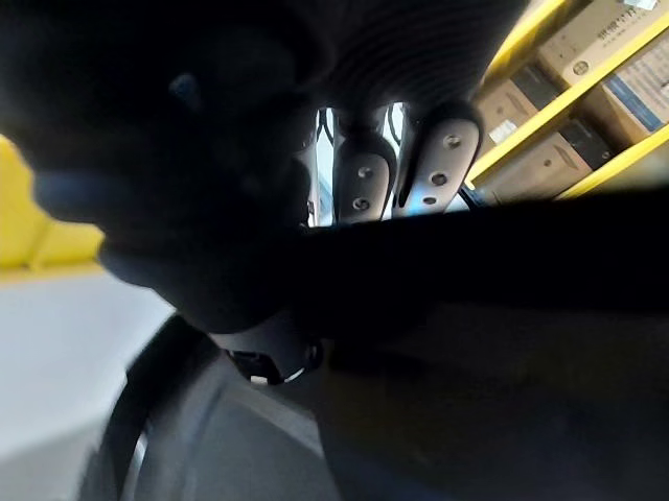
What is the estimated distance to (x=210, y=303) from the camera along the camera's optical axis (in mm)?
69

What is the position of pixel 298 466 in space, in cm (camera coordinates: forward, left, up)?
(9.1, 0.8, -5.9)

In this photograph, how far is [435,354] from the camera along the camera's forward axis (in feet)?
0.226

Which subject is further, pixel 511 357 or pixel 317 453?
pixel 317 453

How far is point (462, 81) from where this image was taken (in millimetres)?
63

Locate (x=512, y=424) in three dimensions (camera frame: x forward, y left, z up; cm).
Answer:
(6.1, -3.6, -3.1)

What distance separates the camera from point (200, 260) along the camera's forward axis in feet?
0.203

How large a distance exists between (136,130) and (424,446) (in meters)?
0.080

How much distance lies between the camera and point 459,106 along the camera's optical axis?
69 mm

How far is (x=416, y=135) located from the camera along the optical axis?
7.5cm

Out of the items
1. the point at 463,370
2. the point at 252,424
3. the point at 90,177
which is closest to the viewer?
the point at 90,177

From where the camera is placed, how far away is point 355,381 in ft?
0.267

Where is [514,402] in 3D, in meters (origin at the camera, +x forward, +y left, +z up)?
(0.061, -0.037, -0.027)

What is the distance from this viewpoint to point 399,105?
0.072 m

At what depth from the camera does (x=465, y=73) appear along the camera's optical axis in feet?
0.200

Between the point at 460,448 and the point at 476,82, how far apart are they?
0.077 m

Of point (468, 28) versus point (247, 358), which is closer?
point (468, 28)

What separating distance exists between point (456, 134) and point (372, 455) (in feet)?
0.265

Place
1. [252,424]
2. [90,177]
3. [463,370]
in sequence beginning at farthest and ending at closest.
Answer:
[252,424]
[463,370]
[90,177]

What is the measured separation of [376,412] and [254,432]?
45 millimetres

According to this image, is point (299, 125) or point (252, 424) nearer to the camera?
point (299, 125)

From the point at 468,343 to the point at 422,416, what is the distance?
20mm
